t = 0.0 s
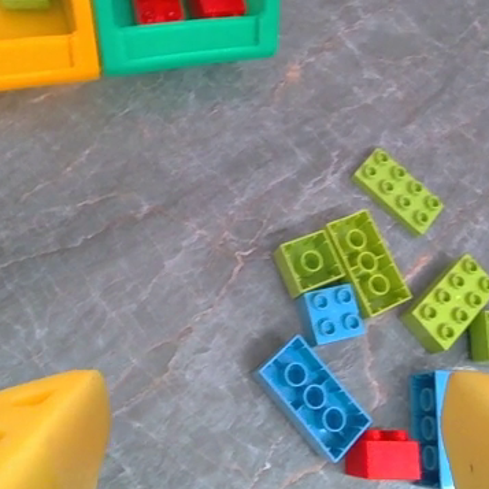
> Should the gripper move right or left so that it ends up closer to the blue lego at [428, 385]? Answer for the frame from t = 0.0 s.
right
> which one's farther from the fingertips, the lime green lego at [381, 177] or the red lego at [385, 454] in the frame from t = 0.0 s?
the lime green lego
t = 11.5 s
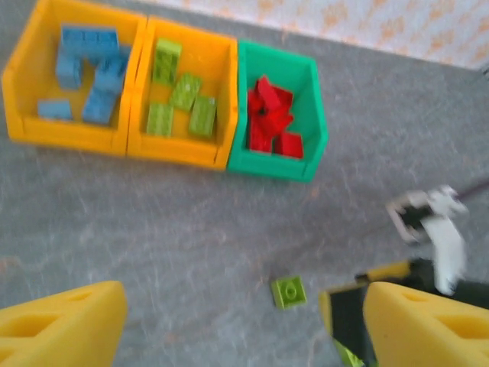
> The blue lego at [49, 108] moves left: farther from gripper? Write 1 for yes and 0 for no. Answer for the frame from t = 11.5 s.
1
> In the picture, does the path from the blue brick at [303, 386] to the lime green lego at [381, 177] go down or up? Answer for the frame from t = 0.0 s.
up
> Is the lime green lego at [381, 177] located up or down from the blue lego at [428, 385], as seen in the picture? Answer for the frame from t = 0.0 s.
up
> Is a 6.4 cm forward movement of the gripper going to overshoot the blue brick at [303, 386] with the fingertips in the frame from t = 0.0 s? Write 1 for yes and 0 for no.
0
